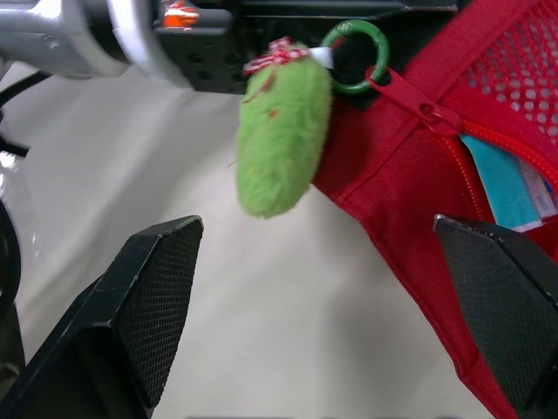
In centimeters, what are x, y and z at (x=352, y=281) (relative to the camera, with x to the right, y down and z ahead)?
(3.3, 3.5, 15.9)

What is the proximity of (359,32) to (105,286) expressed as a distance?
4.25 inches

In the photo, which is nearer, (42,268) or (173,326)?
(173,326)

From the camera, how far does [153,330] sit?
2.67 inches

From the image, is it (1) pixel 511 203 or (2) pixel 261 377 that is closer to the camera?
(1) pixel 511 203

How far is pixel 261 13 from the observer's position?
12.3 centimetres

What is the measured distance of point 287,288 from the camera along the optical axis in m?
0.17

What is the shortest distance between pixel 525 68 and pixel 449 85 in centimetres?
2.6

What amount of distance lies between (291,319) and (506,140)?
0.373 feet

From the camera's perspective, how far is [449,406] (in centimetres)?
11.9

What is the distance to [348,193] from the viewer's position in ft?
0.40

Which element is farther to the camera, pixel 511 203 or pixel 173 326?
pixel 511 203

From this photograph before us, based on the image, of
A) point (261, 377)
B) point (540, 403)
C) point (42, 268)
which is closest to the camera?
point (540, 403)

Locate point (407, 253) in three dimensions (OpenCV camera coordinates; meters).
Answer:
(0.044, 0.017, 0.120)

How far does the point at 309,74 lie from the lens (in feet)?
0.37

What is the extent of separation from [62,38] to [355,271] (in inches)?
6.33

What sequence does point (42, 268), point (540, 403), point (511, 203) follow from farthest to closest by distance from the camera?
1. point (42, 268)
2. point (511, 203)
3. point (540, 403)

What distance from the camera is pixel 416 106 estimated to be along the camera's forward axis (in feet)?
0.38

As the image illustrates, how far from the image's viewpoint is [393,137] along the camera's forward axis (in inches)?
4.63

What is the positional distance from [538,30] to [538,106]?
0.083 feet

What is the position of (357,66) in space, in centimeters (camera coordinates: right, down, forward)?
(2.6, -4.9, 11.8)

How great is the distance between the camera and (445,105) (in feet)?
0.38

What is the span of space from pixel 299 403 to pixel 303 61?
0.13 meters
